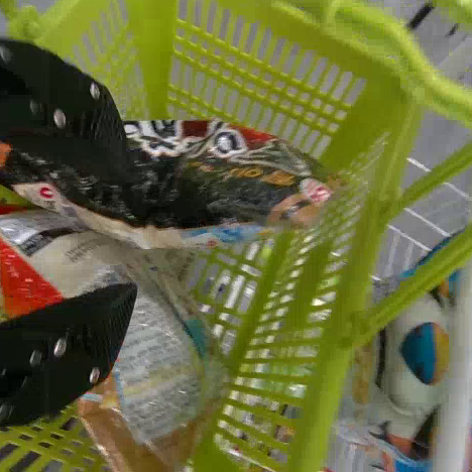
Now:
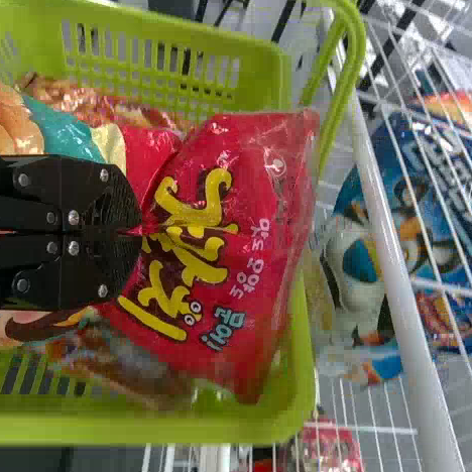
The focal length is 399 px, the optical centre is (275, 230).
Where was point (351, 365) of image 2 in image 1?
[370, 443]
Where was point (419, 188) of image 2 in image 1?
out of view
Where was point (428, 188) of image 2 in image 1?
out of view
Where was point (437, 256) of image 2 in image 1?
out of view
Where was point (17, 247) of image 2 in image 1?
on the gripper
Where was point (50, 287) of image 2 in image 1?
on the gripper
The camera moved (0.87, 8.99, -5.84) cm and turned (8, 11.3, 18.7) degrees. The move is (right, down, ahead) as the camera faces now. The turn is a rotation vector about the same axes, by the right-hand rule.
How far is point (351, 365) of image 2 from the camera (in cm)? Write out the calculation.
In image 1: (370, 443)
Lens distortion: small
With the camera's turn undone = (370, 443) rotated by (-8, -11.3, -18.7) degrees = (369, 476)
Shift in y = 476 - 365 = 111 px
Pixels from centre = 476 - 230 = 246 px
Depth = (focal length * move down - pixels from centre * move ahead) / shift = (399 * 8.99 - 246 * (-5.84)) / 111 = (3587.01 - (-1436.64)) / 111 = 5023.65 / 111 = 45.3 cm
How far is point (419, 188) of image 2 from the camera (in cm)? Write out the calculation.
In image 1: out of view, so can't triangulate
Depth: about 40.2 cm
